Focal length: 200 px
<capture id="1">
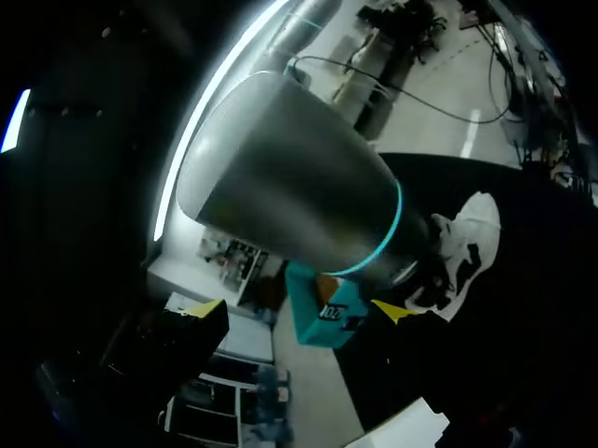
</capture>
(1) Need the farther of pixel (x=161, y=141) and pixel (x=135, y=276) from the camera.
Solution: pixel (x=135, y=276)
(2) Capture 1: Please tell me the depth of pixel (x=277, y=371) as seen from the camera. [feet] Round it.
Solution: 7 feet
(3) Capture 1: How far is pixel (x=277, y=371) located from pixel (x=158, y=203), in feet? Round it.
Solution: 9 feet
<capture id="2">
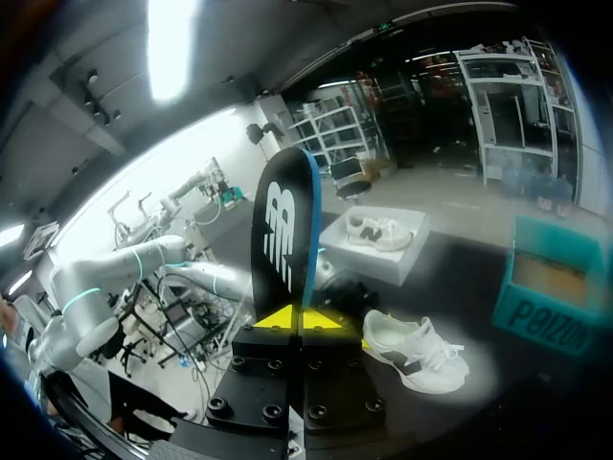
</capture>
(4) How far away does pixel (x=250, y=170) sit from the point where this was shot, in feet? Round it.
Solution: 15 feet
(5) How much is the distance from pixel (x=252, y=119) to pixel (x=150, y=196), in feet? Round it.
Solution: 10 feet
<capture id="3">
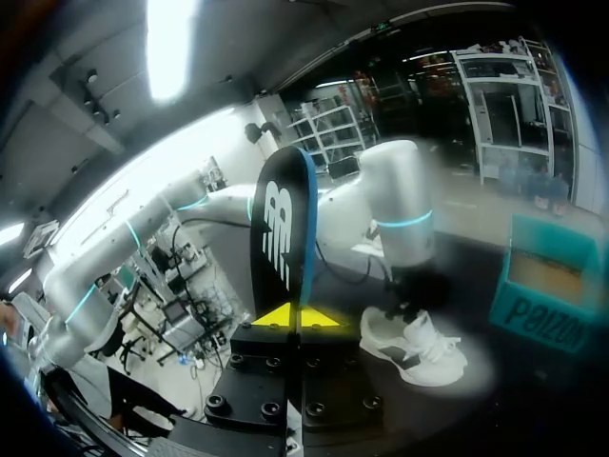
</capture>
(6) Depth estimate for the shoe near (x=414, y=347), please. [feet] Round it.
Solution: 1 foot
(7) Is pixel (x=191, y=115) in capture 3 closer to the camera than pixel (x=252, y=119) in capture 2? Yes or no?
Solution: yes
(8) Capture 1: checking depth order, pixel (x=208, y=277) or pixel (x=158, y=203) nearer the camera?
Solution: pixel (x=158, y=203)
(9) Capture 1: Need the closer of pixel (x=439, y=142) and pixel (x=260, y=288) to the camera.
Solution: pixel (x=439, y=142)
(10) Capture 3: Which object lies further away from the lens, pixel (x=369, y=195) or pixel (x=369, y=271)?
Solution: pixel (x=369, y=271)
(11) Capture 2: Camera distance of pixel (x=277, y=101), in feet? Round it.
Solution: 15 feet
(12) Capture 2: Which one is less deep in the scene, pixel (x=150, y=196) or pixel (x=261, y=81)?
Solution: pixel (x=150, y=196)
